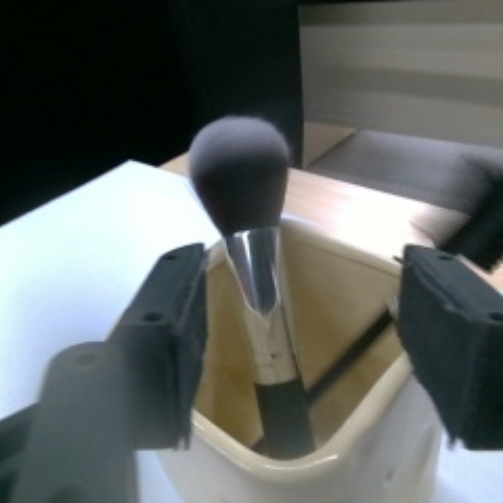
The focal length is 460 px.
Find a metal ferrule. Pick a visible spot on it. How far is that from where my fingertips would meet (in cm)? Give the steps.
Where the fingertips would meet: at (299, 285), depth ≈ 11.2 cm
Metal ferrule: at (252, 246), depth ≈ 12.5 cm
Ahead = object depth − fingertip depth = 12.5 − 11.2 = 1.3 cm
Right of the fingertips ≈ -1.2 cm
Down from the fingertips ≈ -1.0 cm
Straight-line distance = √(ahead² + right² + down²) = √(1.3² + (-1.2)² + (-1.0)²) = 2.0 cm
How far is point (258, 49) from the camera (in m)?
1.025
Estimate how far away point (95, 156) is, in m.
0.856
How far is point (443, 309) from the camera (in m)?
0.078
